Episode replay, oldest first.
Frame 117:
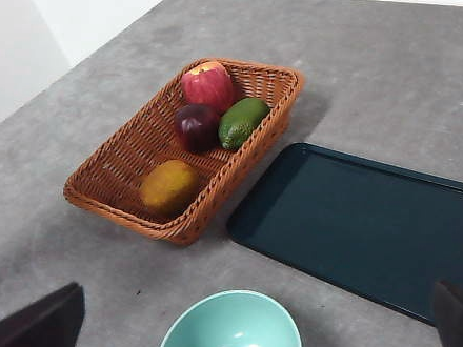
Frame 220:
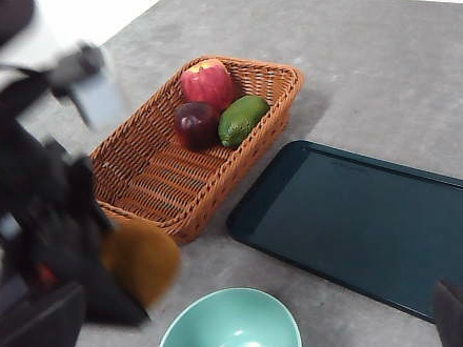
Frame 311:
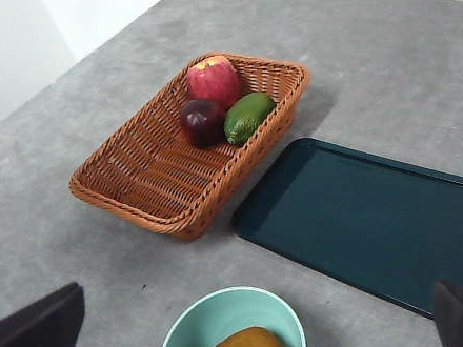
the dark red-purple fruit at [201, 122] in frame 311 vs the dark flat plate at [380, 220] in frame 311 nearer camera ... The dark flat plate.
